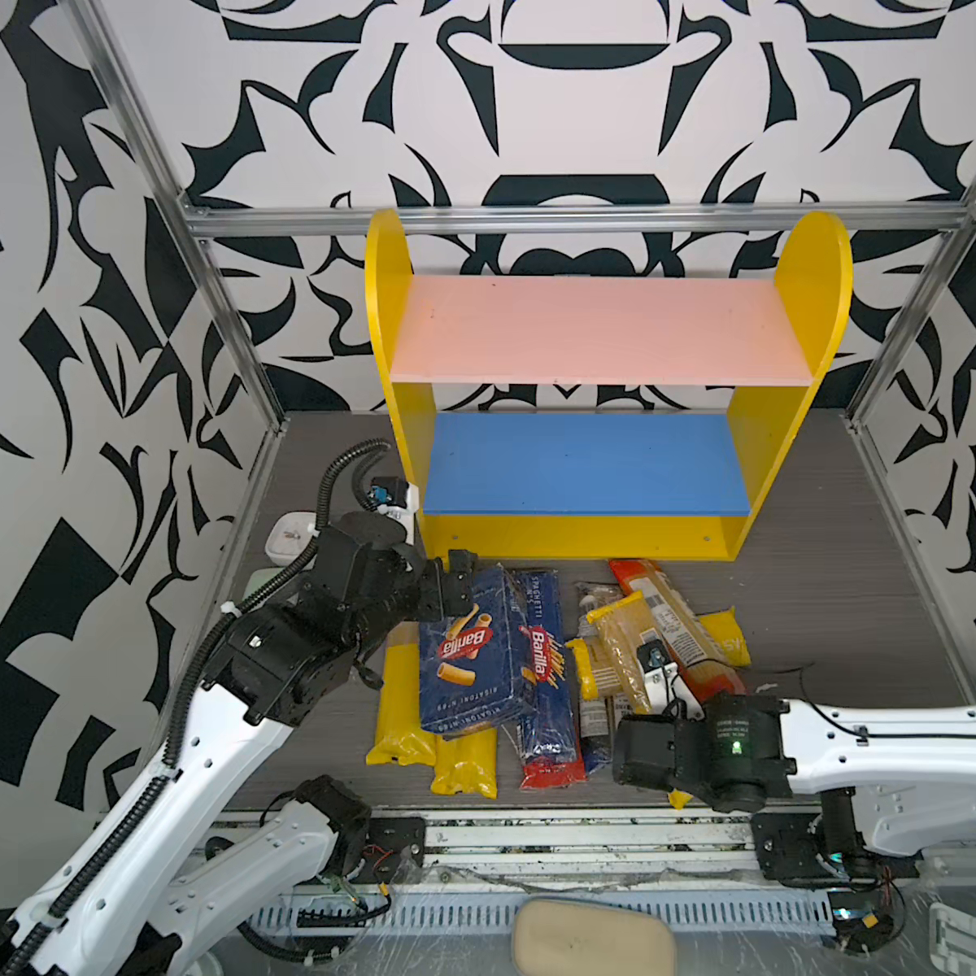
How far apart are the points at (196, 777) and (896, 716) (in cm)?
51.0
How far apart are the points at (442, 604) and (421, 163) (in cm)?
65.9
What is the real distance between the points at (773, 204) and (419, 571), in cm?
78.3
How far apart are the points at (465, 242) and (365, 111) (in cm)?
23.0
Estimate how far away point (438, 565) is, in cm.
60.2
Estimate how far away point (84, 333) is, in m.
0.763
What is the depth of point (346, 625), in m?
0.512
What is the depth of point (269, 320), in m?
1.099
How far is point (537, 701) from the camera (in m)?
0.794
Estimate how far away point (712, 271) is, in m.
1.043
